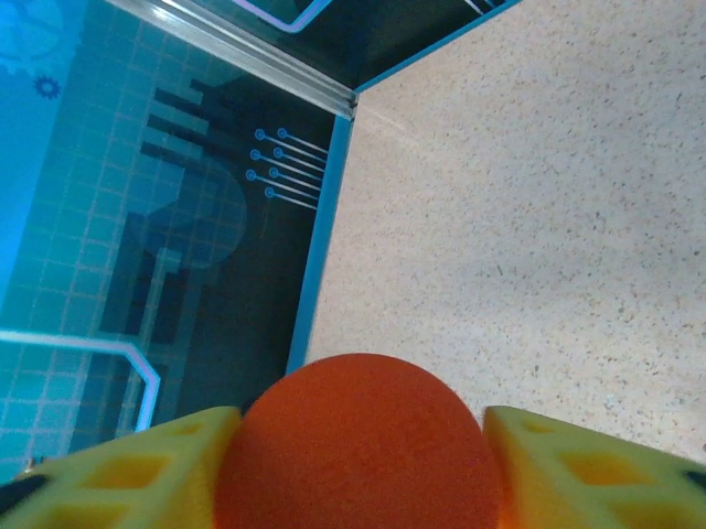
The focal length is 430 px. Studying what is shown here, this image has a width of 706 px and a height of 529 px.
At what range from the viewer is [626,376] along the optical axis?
318 mm

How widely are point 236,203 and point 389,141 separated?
0.271 m

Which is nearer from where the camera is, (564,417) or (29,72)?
(564,417)

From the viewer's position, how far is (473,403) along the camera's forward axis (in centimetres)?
42.1

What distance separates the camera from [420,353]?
0.495 metres

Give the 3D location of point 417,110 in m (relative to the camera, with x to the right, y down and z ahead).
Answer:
(0.088, -0.222, 0.605)

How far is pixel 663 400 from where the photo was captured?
29.6 centimetres

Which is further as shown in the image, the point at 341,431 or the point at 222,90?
the point at 222,90

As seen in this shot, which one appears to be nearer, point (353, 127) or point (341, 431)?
point (341, 431)

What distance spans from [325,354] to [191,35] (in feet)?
1.749

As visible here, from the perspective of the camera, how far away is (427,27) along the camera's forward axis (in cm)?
60.7

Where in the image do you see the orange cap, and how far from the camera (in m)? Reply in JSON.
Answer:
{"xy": [359, 441], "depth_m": 0.078}

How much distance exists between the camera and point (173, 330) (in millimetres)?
658

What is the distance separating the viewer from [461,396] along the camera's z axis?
1.429 feet

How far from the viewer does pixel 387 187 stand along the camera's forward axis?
622 mm

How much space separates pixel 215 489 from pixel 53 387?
62.9 centimetres

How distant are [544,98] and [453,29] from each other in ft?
0.768

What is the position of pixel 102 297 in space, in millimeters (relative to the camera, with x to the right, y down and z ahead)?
(-356, 40, 604)
